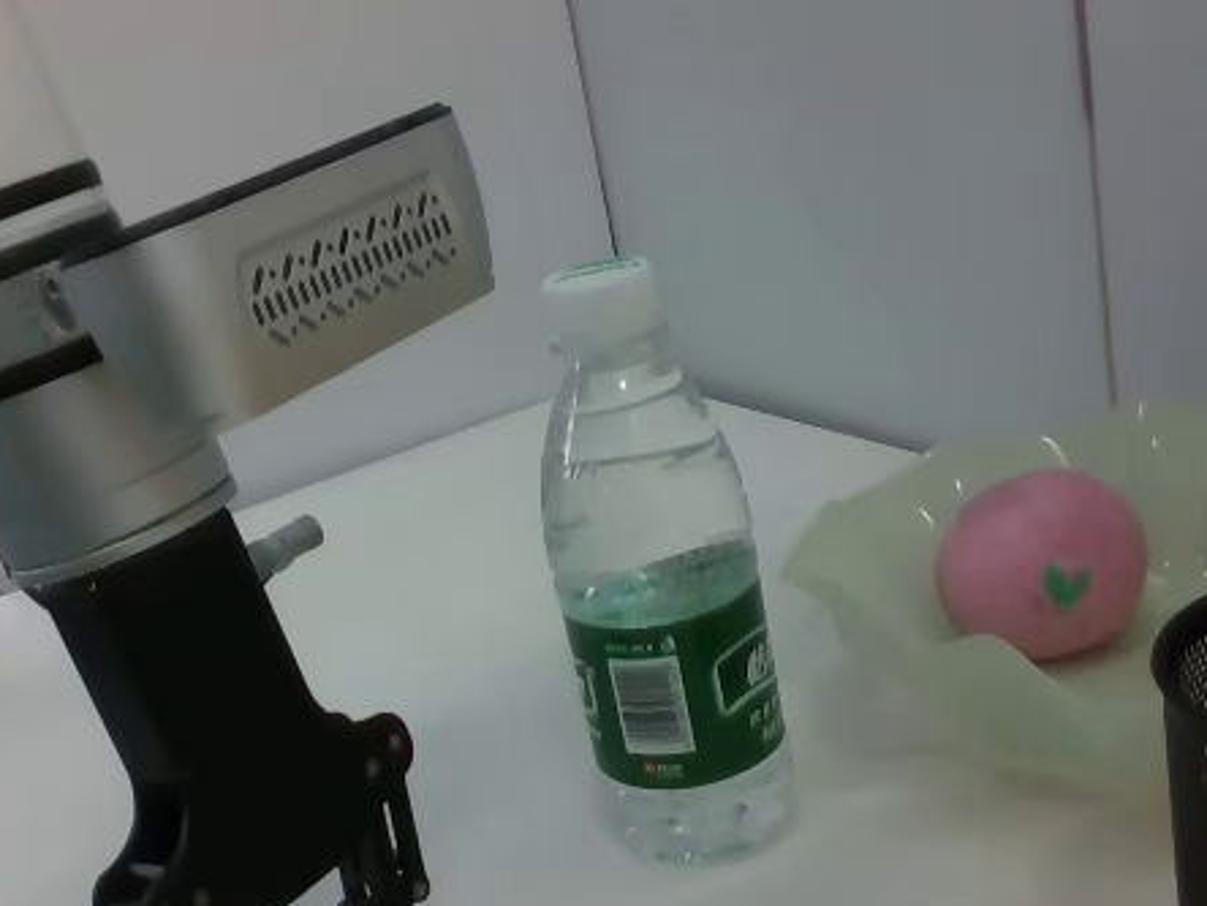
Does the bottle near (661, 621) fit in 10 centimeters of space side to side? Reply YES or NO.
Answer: YES
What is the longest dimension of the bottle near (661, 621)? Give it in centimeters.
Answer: 17.9 centimeters
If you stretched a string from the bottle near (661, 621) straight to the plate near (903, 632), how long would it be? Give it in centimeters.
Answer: 11.8 centimeters
